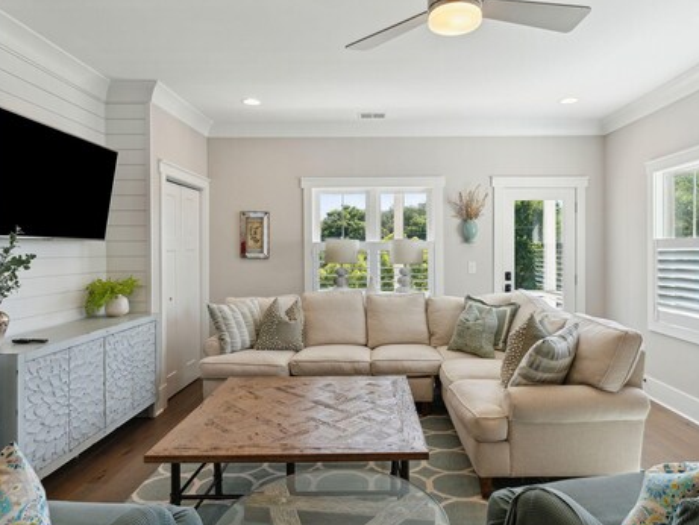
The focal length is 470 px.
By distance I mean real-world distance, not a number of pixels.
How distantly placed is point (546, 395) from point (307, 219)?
326cm

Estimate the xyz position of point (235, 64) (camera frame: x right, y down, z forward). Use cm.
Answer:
(-82, -145, 344)

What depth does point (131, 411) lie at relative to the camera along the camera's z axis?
3.45 metres

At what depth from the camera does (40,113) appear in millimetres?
3214

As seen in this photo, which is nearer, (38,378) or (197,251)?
(38,378)

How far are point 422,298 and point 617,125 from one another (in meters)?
2.65

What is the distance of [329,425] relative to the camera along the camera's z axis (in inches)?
89.6

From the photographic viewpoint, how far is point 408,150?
16.5 feet

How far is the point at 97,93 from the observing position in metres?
3.76

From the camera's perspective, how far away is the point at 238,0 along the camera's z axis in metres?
2.55

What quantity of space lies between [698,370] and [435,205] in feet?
8.98

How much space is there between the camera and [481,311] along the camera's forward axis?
12.7 feet

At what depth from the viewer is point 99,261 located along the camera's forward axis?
12.7ft

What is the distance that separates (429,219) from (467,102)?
4.29 feet

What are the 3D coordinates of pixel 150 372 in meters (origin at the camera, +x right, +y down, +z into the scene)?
(-1.54, 0.86, 3.74)

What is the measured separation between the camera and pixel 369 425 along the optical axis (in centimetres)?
226

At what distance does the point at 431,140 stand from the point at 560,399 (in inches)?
130

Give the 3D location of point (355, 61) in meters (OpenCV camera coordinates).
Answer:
(0.05, -1.44, 3.33)

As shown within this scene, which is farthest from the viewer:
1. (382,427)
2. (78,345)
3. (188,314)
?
(188,314)

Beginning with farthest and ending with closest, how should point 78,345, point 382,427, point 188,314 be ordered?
point 188,314 → point 78,345 → point 382,427

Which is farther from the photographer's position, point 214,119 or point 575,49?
point 214,119

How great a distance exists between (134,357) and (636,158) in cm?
469

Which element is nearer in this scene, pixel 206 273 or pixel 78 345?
pixel 78 345
